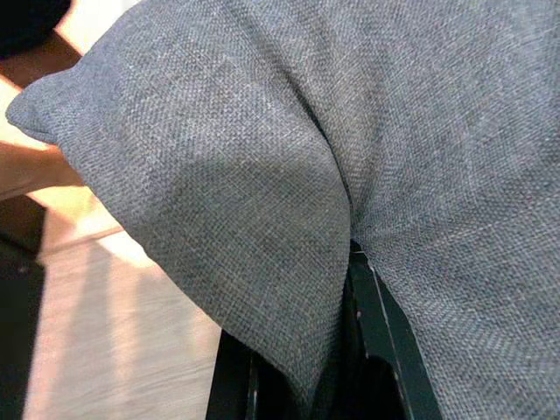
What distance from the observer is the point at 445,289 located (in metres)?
0.080

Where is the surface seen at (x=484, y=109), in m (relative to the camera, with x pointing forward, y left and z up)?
(0.079, -0.045, 0.022)

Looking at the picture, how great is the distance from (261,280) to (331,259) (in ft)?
0.054

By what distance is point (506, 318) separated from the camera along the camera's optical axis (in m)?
0.073

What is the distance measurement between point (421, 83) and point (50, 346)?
34.95 inches

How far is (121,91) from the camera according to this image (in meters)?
0.071

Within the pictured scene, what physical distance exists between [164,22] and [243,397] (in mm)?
79

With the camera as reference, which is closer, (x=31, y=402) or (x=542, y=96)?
(x=542, y=96)

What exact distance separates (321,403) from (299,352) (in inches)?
0.56

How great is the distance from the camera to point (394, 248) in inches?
3.52

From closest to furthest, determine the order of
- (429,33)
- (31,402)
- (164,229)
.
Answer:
(164,229), (429,33), (31,402)

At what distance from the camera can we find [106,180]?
0.064m

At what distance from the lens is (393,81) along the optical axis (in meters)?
0.086

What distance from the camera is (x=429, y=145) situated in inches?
3.34

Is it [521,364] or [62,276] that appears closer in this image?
[521,364]

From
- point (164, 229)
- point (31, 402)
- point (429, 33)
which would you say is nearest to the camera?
point (164, 229)

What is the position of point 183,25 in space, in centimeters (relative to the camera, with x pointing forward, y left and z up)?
(8.0, 2.3, 4.1)

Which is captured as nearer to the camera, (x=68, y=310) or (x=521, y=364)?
(x=521, y=364)

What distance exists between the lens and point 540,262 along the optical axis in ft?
0.236

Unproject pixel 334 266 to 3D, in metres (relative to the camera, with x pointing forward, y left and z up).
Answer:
(0.072, -0.010, -0.012)

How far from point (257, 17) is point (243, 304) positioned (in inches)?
2.64

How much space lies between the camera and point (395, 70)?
0.282 ft

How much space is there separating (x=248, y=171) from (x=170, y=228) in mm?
18
